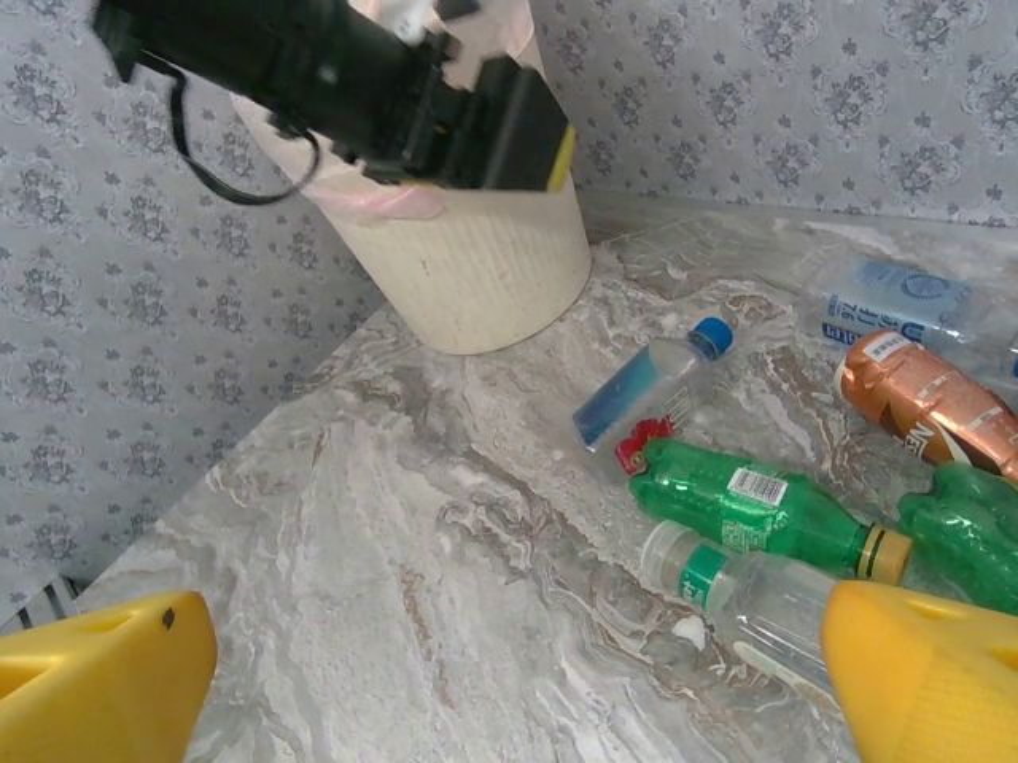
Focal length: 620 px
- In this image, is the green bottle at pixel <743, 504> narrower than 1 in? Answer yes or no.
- No
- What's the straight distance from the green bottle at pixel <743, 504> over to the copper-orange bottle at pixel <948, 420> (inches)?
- 5.1 in
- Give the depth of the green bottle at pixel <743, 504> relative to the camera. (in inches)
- 14.4 in
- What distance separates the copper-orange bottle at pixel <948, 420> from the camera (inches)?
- 14.3 in
